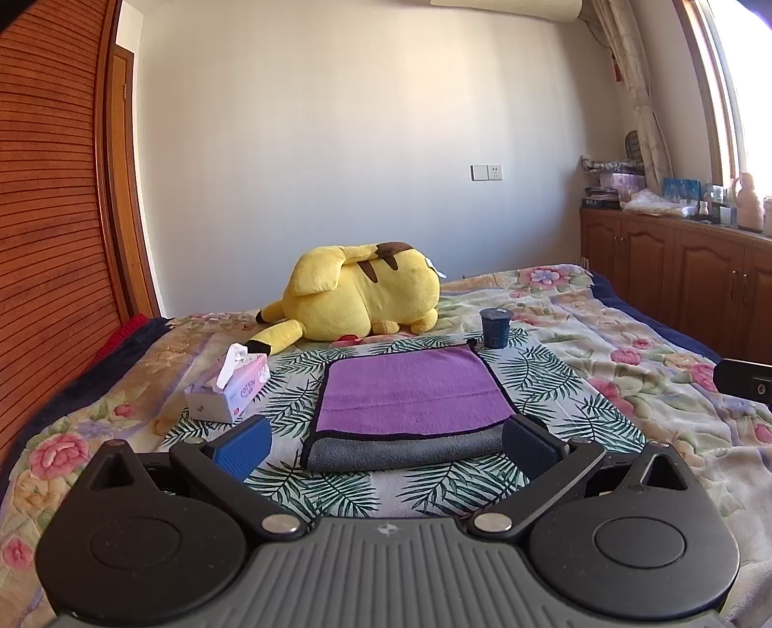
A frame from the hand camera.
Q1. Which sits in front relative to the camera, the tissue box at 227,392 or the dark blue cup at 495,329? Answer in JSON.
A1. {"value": "tissue box"}

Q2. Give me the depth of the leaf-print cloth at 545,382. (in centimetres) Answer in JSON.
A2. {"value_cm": 54.9}

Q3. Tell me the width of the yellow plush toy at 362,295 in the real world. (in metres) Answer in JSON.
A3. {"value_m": 0.220}

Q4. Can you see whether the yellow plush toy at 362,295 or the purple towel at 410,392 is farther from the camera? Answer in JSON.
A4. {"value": "yellow plush toy"}

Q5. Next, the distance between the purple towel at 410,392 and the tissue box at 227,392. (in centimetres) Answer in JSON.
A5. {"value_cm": 28.5}

